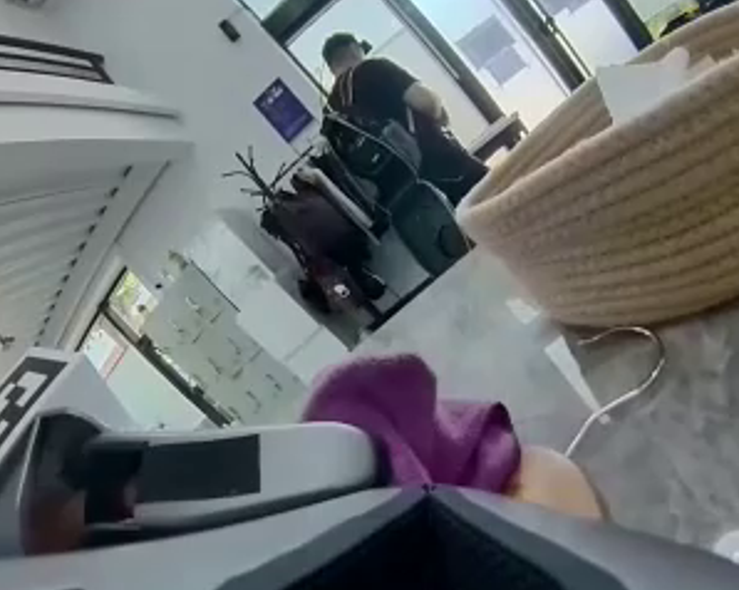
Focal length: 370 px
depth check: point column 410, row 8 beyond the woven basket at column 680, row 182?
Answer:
yes
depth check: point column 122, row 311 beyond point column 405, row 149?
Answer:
yes
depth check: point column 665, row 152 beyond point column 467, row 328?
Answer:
no
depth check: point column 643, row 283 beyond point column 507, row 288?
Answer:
no
